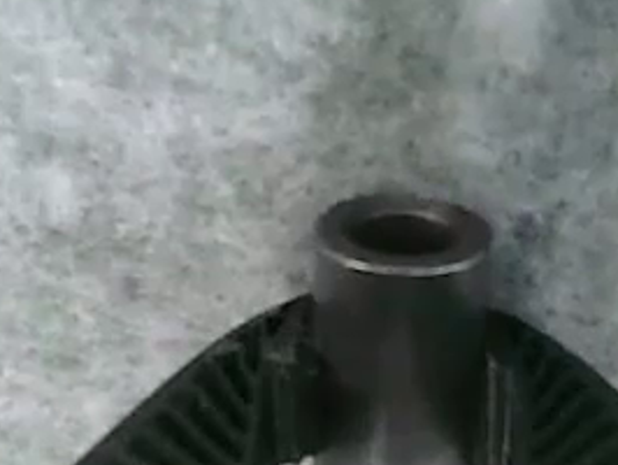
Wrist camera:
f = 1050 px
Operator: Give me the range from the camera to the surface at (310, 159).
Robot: 12.0 centimetres.
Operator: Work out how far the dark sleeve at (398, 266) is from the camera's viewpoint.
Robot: 10.5 centimetres.
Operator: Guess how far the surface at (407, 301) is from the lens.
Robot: 10.5 centimetres.
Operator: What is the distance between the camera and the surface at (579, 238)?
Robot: 11.9 centimetres.
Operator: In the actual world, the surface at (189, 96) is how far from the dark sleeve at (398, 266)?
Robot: 3.2 centimetres.
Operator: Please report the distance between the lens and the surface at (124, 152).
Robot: 12.3 centimetres.
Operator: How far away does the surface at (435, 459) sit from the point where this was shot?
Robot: 11.6 centimetres.
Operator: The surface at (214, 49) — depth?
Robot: 11.5 centimetres.
